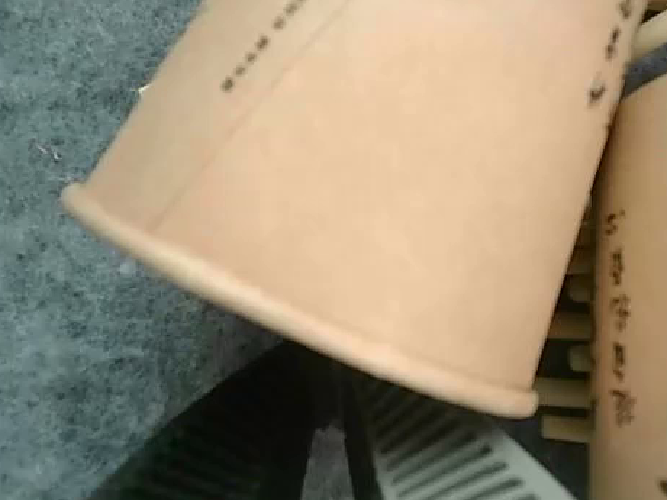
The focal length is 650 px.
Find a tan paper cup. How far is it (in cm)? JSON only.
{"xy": [357, 155], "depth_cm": 7.1}
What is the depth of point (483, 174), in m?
0.075
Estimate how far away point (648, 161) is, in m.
0.091
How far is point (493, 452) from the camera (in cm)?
8.6
